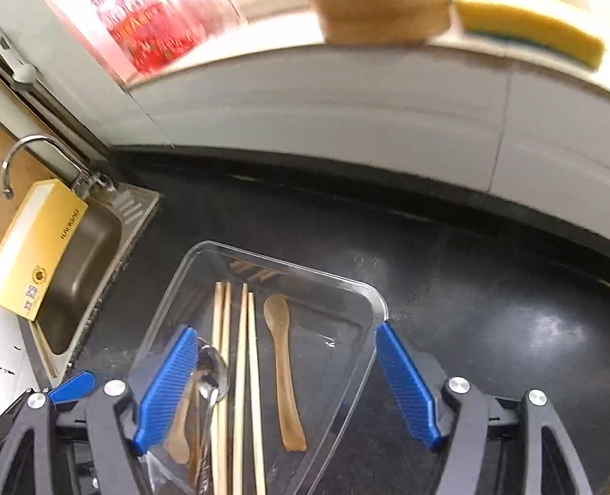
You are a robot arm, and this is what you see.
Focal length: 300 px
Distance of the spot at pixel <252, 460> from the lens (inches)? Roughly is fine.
8 inches
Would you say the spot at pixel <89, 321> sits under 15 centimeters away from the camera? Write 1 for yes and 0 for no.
0
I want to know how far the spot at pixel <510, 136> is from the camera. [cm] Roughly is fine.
16 centimeters
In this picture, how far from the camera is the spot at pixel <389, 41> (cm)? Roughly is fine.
14 centimeters
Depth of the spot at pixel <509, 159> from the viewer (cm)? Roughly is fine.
17 centimeters
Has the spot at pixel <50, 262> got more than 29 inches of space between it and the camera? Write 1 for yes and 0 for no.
0
